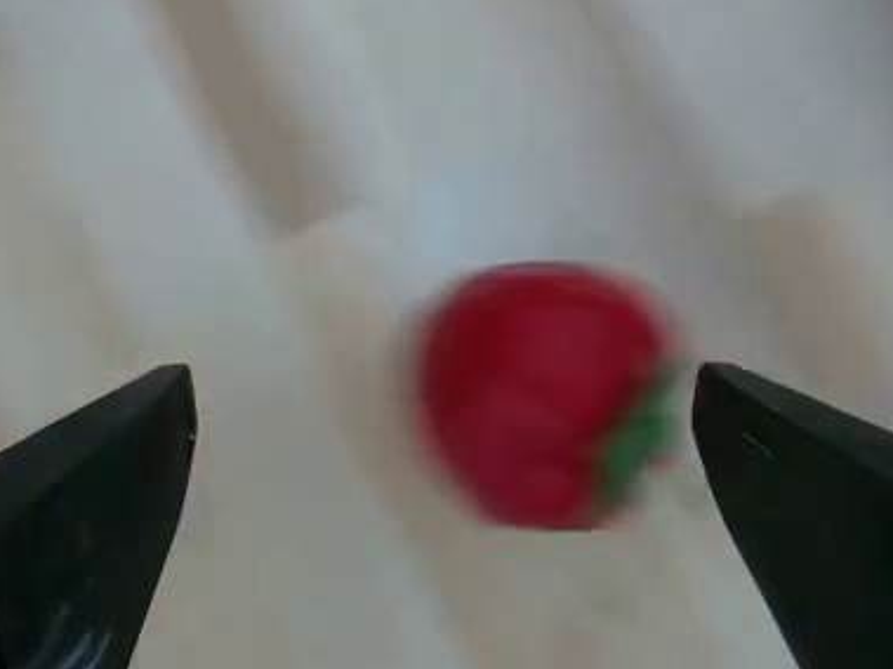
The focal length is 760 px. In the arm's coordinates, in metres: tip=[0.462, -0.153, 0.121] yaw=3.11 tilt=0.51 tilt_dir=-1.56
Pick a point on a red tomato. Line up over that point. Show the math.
Red tomato: pixel (545, 359)
Going straight down, the gripper lands at: (425, 398)
Error right in the picture ≈ 0.025 m
Error up in the picture ≈ 0.009 m
Picture right, in the arm's axes = (cos(yaw), sin(yaw)) = (cos(3.11), sin(3.11)) = (-1.000, 0.032)
Picture up, in the arm's axes = (-sin(yaw), cos(yaw)) = (-0.032, -1.000)
Move = error right · picture right + error up · picture up = 0.025 · (-1.000, 0.032) + 0.009 · (-0.032, -1.000) = (-0.025, -0.008) m
Target = tip + move = (0.462, -0.153) + (-0.025, -0.008) = (0.437, -0.161) m
Length of the move = √((-0.025)² + (-0.008)²) = 0.026 m
Lined up before moving (within 0.02 m)? 0.026 ≥ 0.02, so no
